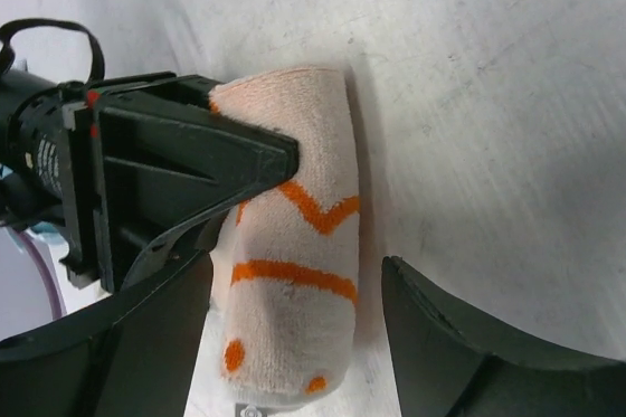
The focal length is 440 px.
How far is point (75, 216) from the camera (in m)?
0.20
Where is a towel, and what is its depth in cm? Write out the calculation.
Position in the image: (285, 256)
Edge pixels: (284, 71), (286, 408)
Span in the image = sqrt((286 - 284)^2 + (408 - 71)^2) = 337 px
Actual span: about 12.0 cm
Distance = focal length * actual span / span in the image = 440 * 12.0 / 337 = 15.7 cm
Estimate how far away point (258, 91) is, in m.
0.16
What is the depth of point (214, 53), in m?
0.24
